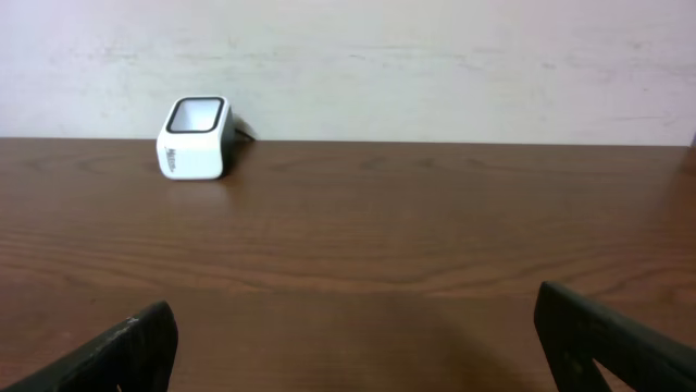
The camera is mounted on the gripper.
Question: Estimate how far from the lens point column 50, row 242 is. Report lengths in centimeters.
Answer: Looking through the camera, point column 50, row 242 is about 38.3 cm away.

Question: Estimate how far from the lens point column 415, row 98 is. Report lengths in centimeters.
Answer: Looking through the camera, point column 415, row 98 is about 57.0 cm away.

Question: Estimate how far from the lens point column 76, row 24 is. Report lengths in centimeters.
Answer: Looking through the camera, point column 76, row 24 is about 54.0 cm away.

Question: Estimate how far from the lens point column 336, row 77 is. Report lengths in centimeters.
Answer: Looking through the camera, point column 336, row 77 is about 56.0 cm away.

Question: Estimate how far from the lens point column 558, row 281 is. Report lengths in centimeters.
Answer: Looking through the camera, point column 558, row 281 is about 33.5 cm away.

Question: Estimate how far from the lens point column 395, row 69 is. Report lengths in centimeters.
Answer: Looking through the camera, point column 395, row 69 is about 54.8 cm away.

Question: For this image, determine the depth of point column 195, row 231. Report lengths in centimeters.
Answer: In this image, the depth of point column 195, row 231 is roughly 40.1 cm.

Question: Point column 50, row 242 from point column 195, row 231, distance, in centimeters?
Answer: The vector from point column 50, row 242 to point column 195, row 231 has a length of 15.4 cm.

